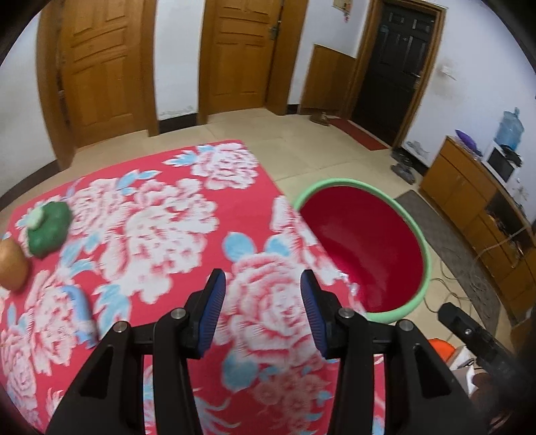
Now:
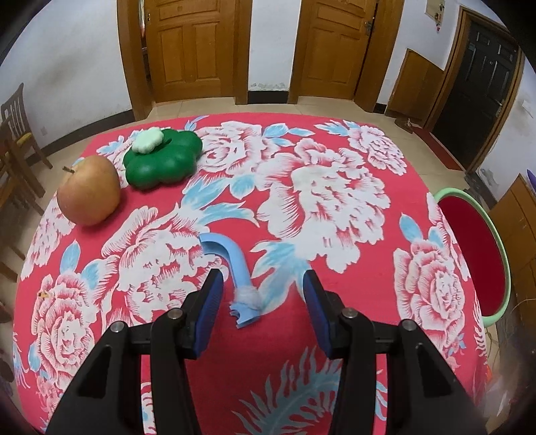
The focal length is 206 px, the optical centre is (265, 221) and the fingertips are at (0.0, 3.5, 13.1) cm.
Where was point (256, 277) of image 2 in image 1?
[96, 313]
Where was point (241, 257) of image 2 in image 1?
[84, 301]
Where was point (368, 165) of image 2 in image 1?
[203, 190]
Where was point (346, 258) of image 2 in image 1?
[156, 290]
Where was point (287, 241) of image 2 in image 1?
[115, 283]
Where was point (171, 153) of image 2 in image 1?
[49, 226]
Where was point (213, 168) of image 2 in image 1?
[77, 230]
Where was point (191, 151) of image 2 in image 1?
[61, 222]
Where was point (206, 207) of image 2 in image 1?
[72, 265]
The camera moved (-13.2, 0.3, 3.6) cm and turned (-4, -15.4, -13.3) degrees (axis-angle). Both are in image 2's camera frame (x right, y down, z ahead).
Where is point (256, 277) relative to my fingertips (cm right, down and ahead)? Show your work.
Same point in image 1: (96, 313)
Lens distortion: too large to triangulate
Depth ≈ 14.6 cm
Right of the camera = (x - centre x) · depth / focal length = (256 - 265) · 14.6 / 206 = -0.6 cm
Down from the camera = (y - centre y) · depth / focal length = (277 - 221) · 14.6 / 206 = 4.0 cm
From the fingertips = (right, down, depth) - fingertips = (-0.6, 4.0, 14.6) - (0.0, 3.5, 13.1) = (-0.6, 0.5, 1.5) cm
Between the fingers? maybe
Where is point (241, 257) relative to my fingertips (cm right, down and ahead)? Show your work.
Same point in image 1: (84, 301)
Lens distortion: too large to triangulate
Depth ≈ 13.8 cm
Right of the camera = (x - centre x) · depth / focal length = (241 - 265) · 13.8 / 206 = -1.6 cm
Down from the camera = (y - centre y) · depth / focal length = (257 - 221) · 13.8 / 206 = 2.4 cm
From the fingertips = (right, down, depth) - fingertips = (-1.6, 2.4, 13.8) - (0.0, 3.5, 13.1) = (-1.6, -1.1, 0.7) cm
Between the fingers? maybe
